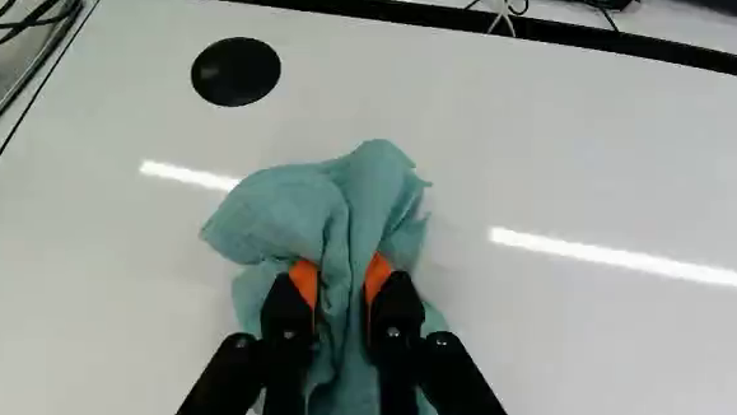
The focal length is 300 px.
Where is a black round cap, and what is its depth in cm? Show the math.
Location: (237, 70)
Edges: (191, 71), (280, 71)
Span in pixels = 280 - 191 = 89 px
Real span ≈ 8.7 cm
Depth = focal length · real span / span in pixels = 300 · 8.7 / 89 = 29.3 cm
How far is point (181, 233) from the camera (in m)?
0.237
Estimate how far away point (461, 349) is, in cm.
11.8
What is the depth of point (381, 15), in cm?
33.2
